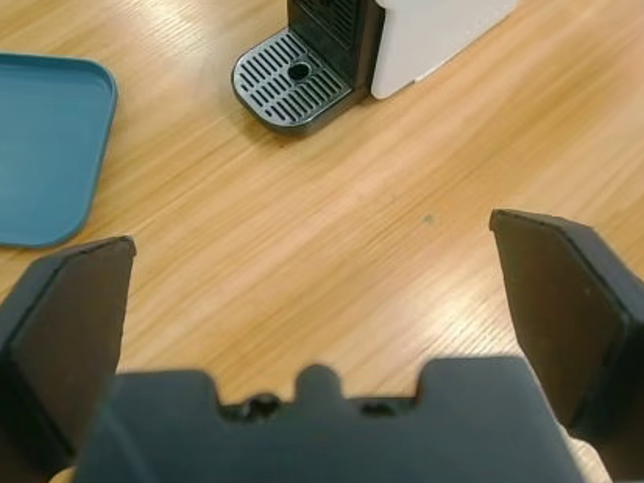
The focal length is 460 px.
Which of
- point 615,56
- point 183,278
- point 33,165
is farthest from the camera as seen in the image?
point 615,56

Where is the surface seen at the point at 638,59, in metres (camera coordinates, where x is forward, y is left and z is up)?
(0.439, -0.290, 0.166)

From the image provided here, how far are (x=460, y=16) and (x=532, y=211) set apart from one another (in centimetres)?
16.5

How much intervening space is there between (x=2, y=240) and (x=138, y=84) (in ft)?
0.555

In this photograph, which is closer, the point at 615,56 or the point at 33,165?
the point at 33,165

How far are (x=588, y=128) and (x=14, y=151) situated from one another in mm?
479

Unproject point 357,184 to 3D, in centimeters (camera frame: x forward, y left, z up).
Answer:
(38.1, -2.9, 4.6)

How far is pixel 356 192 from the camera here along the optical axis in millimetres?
378

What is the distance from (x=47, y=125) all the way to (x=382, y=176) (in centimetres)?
28.0

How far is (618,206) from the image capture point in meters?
0.381

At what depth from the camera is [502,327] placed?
1.119ft

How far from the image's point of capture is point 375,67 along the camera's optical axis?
371mm

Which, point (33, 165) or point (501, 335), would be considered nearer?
point (501, 335)

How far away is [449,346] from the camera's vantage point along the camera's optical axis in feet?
1.098

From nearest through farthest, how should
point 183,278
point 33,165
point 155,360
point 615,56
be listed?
1. point 155,360
2. point 183,278
3. point 33,165
4. point 615,56

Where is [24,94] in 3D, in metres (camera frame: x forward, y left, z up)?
(0.395, 0.252, 0.124)

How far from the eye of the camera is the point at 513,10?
0.451 meters

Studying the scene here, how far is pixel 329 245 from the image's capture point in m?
0.360

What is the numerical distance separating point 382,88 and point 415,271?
0.154 meters

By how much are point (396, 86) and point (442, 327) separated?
0.206 metres

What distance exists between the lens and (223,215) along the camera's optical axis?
36.5 cm

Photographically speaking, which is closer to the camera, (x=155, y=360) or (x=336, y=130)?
(x=155, y=360)

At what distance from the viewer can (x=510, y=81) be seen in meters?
0.424
